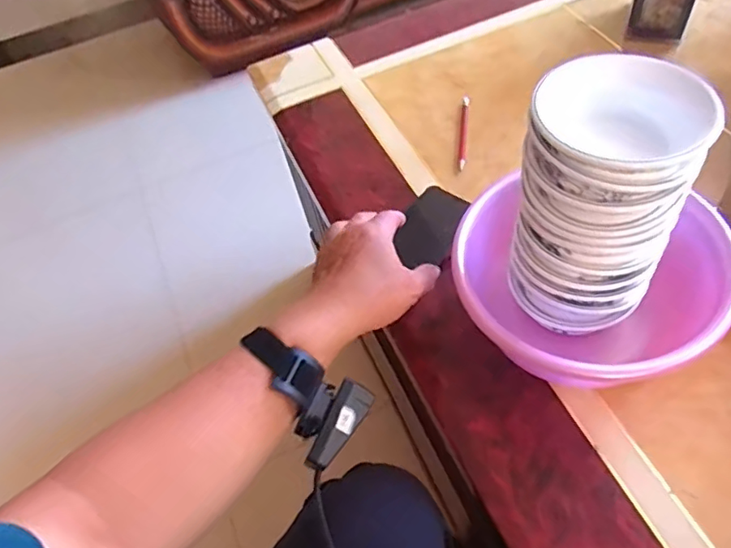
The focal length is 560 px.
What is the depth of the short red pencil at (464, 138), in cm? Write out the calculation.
Opposite edges: (465, 95), (460, 172)
True size parallel to the image plane ≈ 9.5 cm
Apparent size = √((465 - 460)² + (172 - 95)²) = 77 px
Distance = focal length × true size / apparent size = 560 × 9.5 / 77 = 69.1 cm
